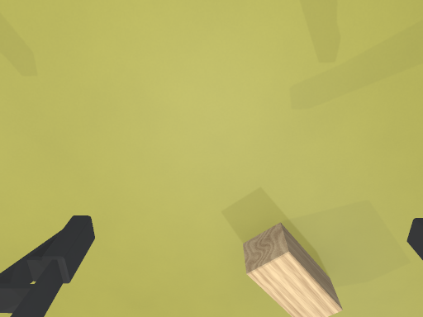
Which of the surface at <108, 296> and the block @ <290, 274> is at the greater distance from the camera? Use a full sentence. In terms of distance to the camera, between the surface at <108, 296> and the block @ <290, 274> the larger belongs to the surface at <108, 296>.
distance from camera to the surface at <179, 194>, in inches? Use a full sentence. The surface at <179, 194> is at a depth of 6.2 inches.
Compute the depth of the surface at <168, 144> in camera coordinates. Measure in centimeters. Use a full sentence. Seen from the camera, the surface at <168, 144> lies at a depth of 14.3 centimeters.
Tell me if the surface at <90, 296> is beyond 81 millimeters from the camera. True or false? true
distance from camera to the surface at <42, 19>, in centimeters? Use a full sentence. Measured from the camera, the surface at <42, 19> is 11.8 centimeters away.
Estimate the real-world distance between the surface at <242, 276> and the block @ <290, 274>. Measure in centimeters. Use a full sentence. The direct distance between the surface at <242, 276> and the block @ <290, 274> works out to 4.0 centimeters.
